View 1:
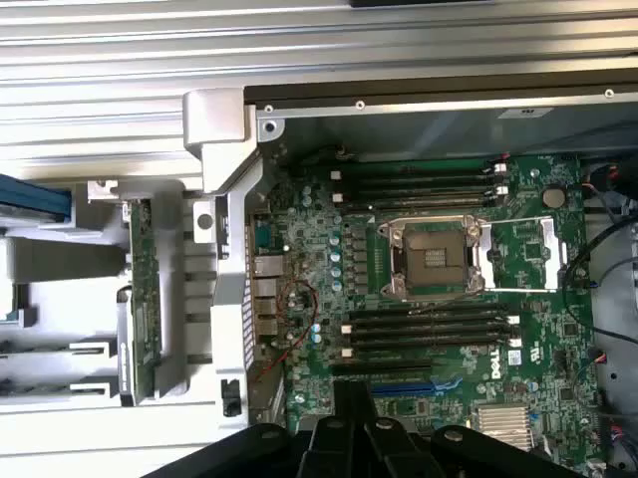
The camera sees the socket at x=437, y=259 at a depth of 14.2 inches.
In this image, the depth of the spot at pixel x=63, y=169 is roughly 15.2 inches.
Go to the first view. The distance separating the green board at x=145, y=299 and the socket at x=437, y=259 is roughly 10.1 inches.
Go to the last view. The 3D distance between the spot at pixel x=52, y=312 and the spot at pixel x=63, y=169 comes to 5.5 inches.
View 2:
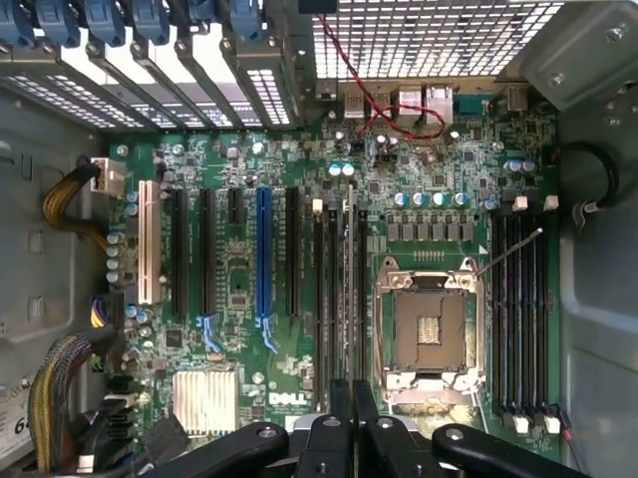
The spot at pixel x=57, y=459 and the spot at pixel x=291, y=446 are 7.4 inches apart.
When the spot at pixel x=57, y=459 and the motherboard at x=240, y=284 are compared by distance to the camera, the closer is the spot at pixel x=57, y=459.
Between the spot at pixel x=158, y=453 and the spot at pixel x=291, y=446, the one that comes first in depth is the spot at pixel x=291, y=446.
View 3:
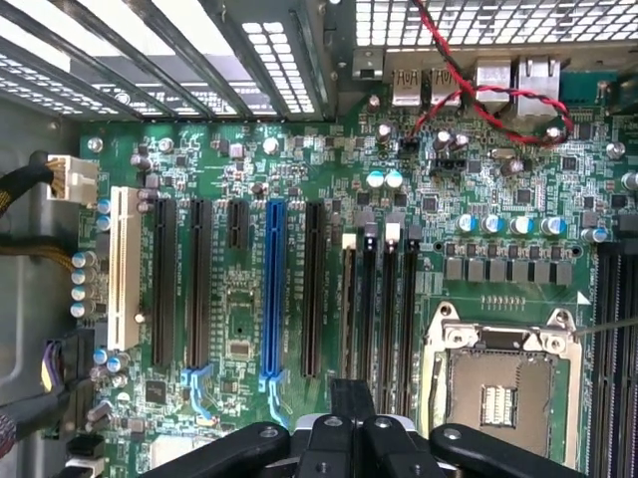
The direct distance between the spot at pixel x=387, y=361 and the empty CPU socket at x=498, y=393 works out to 2.3 inches.
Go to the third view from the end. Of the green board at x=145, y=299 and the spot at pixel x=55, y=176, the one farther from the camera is the spot at pixel x=55, y=176.
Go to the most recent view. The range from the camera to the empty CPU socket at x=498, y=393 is 7.8 inches.
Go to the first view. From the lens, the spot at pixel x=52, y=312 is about 14.6 inches away.
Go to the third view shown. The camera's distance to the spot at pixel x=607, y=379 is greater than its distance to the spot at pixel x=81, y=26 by 2.7 inches.
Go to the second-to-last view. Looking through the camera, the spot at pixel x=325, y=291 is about 11.0 inches away.
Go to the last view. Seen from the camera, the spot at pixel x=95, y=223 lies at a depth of 8.7 inches.
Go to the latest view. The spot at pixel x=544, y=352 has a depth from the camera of 7.6 inches.
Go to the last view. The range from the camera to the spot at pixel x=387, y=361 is 7.9 inches.
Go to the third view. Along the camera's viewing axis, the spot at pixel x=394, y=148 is 7.9 inches out.
